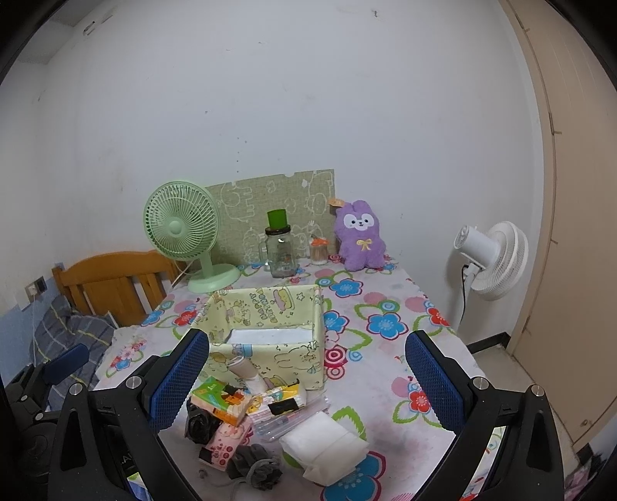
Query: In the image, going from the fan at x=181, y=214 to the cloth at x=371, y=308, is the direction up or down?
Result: down
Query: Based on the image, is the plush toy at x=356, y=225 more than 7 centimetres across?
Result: yes
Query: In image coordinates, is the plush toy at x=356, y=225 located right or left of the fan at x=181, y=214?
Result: right
